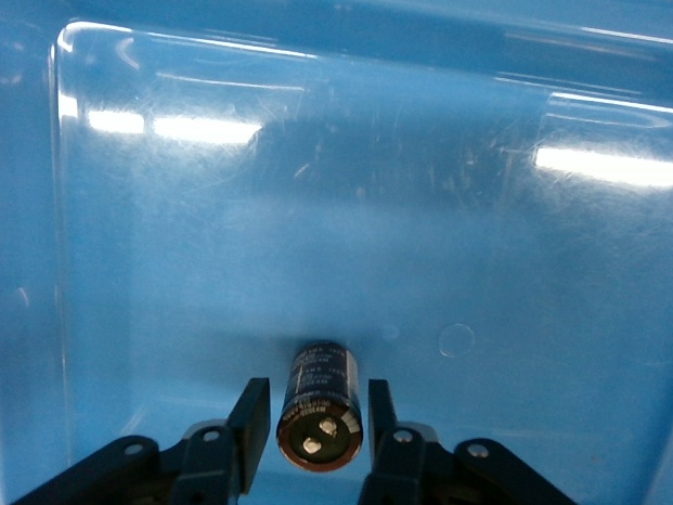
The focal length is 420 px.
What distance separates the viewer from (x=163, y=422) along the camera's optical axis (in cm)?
19.5

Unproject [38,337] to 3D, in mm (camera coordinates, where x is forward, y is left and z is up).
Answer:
(174, 123, -35)

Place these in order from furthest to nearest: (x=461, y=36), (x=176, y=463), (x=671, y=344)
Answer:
(x=671, y=344)
(x=461, y=36)
(x=176, y=463)

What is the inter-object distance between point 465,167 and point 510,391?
0.106 meters

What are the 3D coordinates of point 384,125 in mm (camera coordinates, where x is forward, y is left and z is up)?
(164, -19, 50)

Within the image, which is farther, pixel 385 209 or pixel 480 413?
pixel 480 413

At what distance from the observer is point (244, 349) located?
18.7 cm

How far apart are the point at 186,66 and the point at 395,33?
0.078 m

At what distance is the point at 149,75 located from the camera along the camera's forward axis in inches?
6.27

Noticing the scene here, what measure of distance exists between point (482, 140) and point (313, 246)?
0.080 m

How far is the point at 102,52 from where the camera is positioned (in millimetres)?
157

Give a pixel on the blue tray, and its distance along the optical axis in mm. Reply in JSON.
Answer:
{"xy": [318, 190], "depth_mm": 170}

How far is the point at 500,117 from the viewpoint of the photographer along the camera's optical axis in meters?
0.163

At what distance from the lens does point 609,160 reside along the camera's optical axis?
167mm

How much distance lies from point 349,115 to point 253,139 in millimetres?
39

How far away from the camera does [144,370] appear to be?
189mm

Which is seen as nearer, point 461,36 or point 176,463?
point 176,463

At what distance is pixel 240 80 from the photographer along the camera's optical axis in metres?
0.160

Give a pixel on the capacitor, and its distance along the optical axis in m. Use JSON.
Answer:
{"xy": [318, 416], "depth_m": 0.141}
